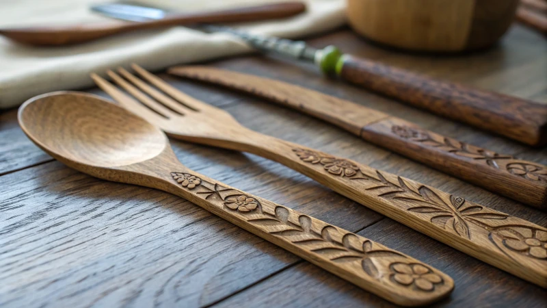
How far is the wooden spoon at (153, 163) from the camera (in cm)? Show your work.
Opposite edges: (24, 102), (429, 302)
True span parallel to the image plane ≈ 23.7 cm
Span in pixels = √((429 - 24)² + (302 - 102)²) = 452 px
Focal length ≈ 1070 px
Distance from the camera = focal length × true span / span in pixels = 1070 × 23.7 / 452 = 56.1 cm
